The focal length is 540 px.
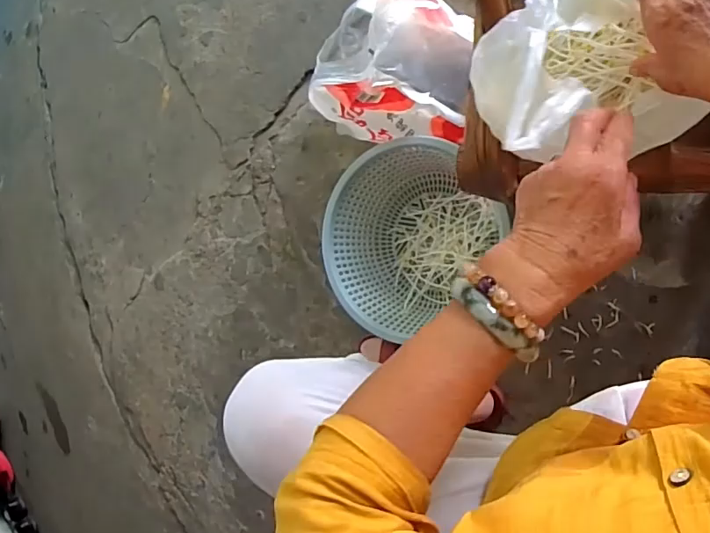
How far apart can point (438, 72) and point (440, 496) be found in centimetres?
55.3

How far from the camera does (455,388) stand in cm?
31.3

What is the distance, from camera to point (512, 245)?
328 mm

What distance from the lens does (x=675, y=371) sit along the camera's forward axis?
377 millimetres

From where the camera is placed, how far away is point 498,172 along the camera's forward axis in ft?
1.65

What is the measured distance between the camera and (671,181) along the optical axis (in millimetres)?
432

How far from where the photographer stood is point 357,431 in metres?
0.31

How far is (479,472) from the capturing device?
0.47 metres

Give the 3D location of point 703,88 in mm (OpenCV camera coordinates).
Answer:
(224, -119, 288)

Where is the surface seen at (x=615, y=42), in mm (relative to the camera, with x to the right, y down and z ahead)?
(214, -194, 394)

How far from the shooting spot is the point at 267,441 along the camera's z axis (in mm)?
436

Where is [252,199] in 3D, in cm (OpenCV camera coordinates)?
(-19.8, -11.7, 100.5)

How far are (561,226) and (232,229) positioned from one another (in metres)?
0.81

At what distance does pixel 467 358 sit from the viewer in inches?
12.35

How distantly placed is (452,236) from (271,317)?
0.38m
